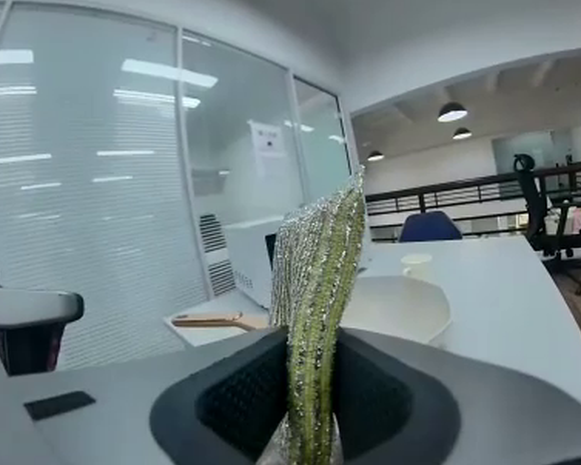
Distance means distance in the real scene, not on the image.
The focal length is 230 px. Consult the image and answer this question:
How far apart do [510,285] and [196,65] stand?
1924 millimetres

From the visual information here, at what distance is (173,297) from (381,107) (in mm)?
2994

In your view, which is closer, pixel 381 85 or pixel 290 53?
pixel 290 53

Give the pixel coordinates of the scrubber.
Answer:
[316,322]

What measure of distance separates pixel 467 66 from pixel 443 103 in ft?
5.182

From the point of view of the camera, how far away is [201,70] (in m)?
1.318

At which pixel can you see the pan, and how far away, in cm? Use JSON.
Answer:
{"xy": [406, 310], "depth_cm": 43.2}

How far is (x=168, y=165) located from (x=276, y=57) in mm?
1465

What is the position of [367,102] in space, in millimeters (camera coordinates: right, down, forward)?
(952, -1626, 2541)

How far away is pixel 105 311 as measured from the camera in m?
0.948

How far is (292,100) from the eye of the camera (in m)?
1.949

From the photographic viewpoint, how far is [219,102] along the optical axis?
1436 millimetres

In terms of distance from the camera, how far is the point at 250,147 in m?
1.624

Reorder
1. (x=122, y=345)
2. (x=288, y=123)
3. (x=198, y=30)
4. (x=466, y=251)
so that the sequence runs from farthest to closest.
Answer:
(x=288, y=123)
(x=198, y=30)
(x=122, y=345)
(x=466, y=251)

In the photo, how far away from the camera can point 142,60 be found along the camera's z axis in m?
1.037

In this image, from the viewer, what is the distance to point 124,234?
3.388 feet

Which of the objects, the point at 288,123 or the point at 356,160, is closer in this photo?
the point at 288,123

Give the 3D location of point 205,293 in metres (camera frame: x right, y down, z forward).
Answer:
(-0.499, 0.361, 1.333)

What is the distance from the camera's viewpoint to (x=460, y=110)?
2.882 m
